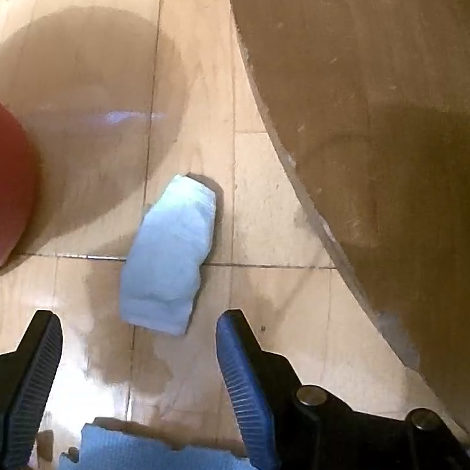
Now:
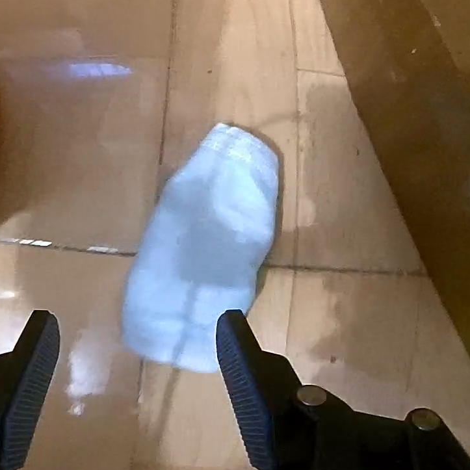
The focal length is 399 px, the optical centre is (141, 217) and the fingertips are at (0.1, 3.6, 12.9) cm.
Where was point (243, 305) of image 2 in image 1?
[194, 289]
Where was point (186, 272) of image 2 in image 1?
[159, 270]
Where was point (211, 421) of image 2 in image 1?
[184, 373]
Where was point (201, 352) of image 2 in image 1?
[170, 320]
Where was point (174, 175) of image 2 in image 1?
[151, 208]
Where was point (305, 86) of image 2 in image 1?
[240, 143]
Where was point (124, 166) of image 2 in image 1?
[121, 203]
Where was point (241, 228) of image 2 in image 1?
[190, 240]
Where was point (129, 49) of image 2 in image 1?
[122, 123]
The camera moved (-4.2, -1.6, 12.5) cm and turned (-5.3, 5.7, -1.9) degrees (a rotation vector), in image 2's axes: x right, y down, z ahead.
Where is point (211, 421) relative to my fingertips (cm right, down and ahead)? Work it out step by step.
In image 1: (184, 373)
Lens distortion: too large to triangulate
Depth by eye: about 20.0 cm
Right of the camera: about 3.9 cm
Down from the camera: about 11.4 cm
From the fingertips = (right, down, depth) - fingertips = (3.9, 11.4, 20.0) - (0.1, 3.6, 12.9) = (3.8, 7.8, 7.1) cm
If I closed now, would that point be between the fingertips? no
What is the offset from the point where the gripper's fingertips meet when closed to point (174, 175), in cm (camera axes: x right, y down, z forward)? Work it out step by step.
In image 1: (151, 208)
Lens distortion: small
With the camera's turn undone = (151, 208) rotated by (5.3, -5.7, 1.9) degrees = (112, 170)
Disparity in x = 112 - 174 = -62 px
Pixels from centre = 112 - 141 = -29 px
Depth = (focal length * move right - pixels from centre * move ahead) / disparity = (399 * (-4.2) - (-29) * 12.5) / (-62) = (-1675.8 - (-362.5)) / (-62) = -1313.3 / (-62) = 21.2 cm
Right of the camera = (x - centre x) * depth / focal length = (174 - 141) * 21.2 / 399 = 1.8 cm
Down from the camera = (y - centre y) * depth / focal length = (175 - 217) * 21.2 / 399 = -2.2 cm
From the fingertips = (right, down, depth) - fingertips = (1.8, -2.2, 21.2) - (0.1, 3.6, 12.9) = (1.7, -5.8, 8.3) cm
If I closed now, would that point be between the fingertips? no
